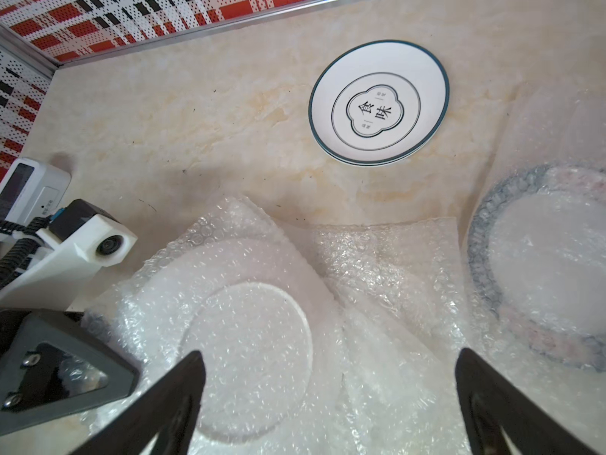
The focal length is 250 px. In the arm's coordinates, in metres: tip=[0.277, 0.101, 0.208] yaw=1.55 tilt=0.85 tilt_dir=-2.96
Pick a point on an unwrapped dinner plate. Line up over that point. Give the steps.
Unwrapped dinner plate: pixel (378, 102)
Where the gripper would land: (366, 343)
Gap right in the image: about 0.034 m
Gap up in the image: about 0.285 m
Image right, in the arm's axes = (cos(yaw), sin(yaw)) = (cos(1.55), sin(1.55)) = (0.021, 1.000)
Image up, in the arm's axes = (-sin(yaw), cos(yaw)) = (-1.000, 0.021)
Move = gap right * image right + gap up * image up = 0.034 * (0.021, 1.000) + 0.285 * (-1.000, 0.021) = (-0.284, 0.040) m
Target = tip + move = (0.277, 0.101) + (-0.284, 0.040) = (-0.007, 0.141) m
Distance to move = sqrt((-0.284)^2 + 0.040^2) = 0.287 m
Lined up before moving (within 0.02 m)? 0.287 >= 0.02, so no
